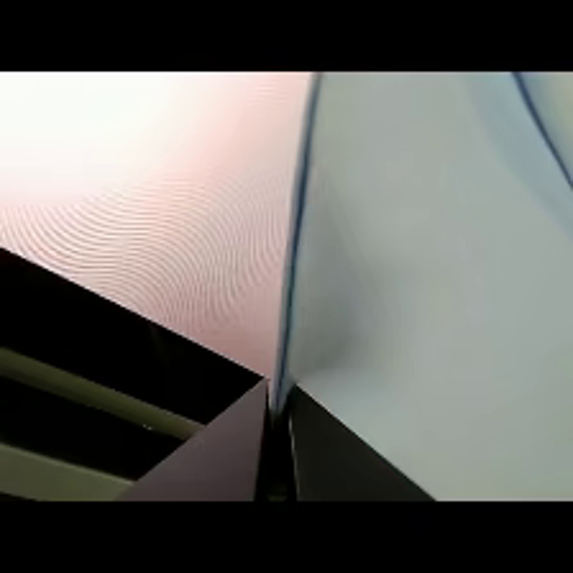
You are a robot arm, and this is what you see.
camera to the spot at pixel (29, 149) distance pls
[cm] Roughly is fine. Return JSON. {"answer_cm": 20}
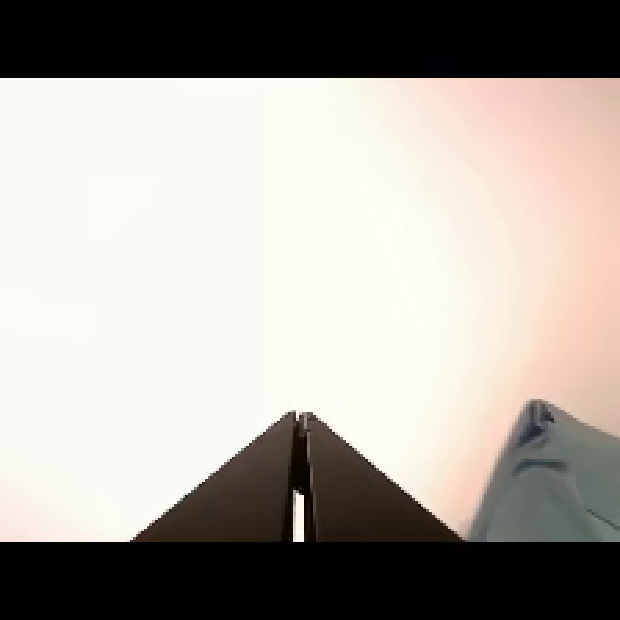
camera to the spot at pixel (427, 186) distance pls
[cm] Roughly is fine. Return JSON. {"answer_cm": 42}
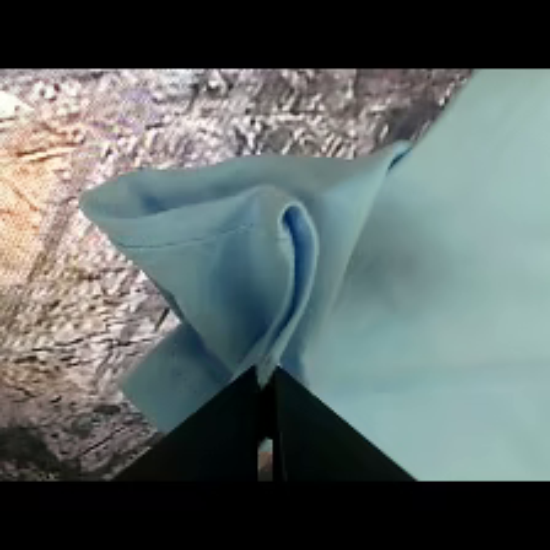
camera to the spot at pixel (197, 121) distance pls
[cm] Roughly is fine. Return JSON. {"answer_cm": 19}
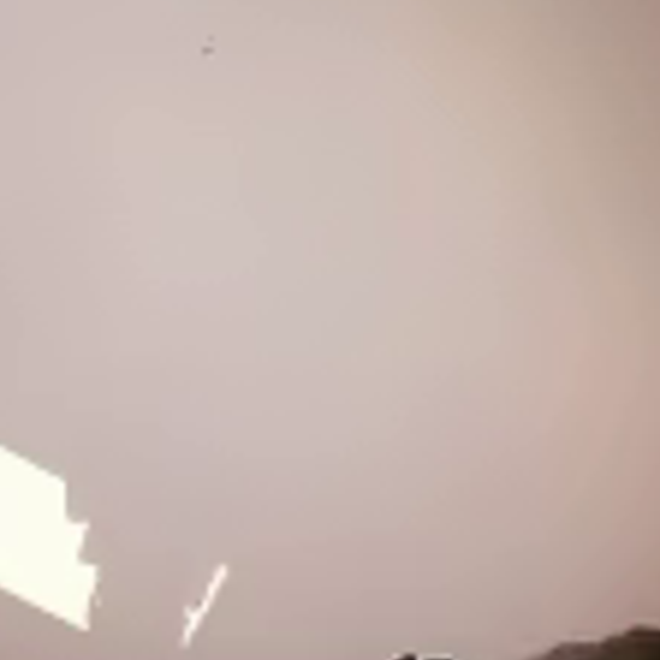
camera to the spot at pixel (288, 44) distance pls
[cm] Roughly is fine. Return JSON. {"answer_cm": 39}
